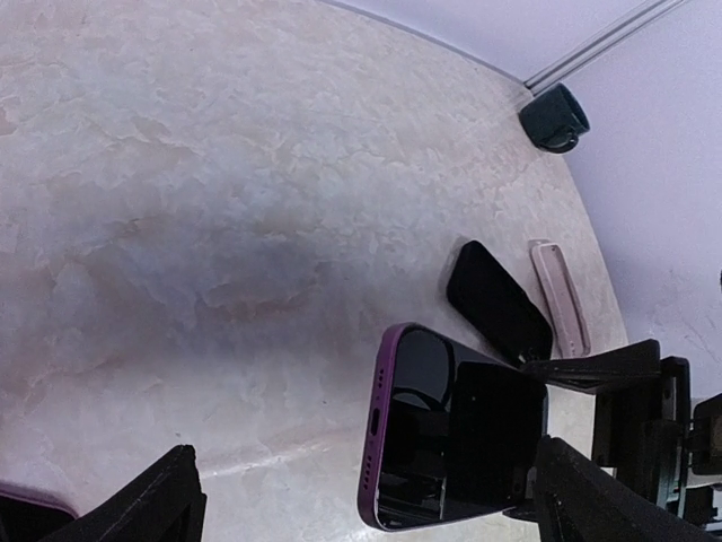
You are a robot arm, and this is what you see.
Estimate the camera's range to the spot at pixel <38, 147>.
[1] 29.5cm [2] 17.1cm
[2] 17.1cm
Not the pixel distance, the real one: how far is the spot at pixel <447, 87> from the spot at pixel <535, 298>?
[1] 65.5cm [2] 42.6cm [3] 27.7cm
[3] 27.7cm
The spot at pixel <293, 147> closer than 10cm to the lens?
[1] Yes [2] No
[2] No
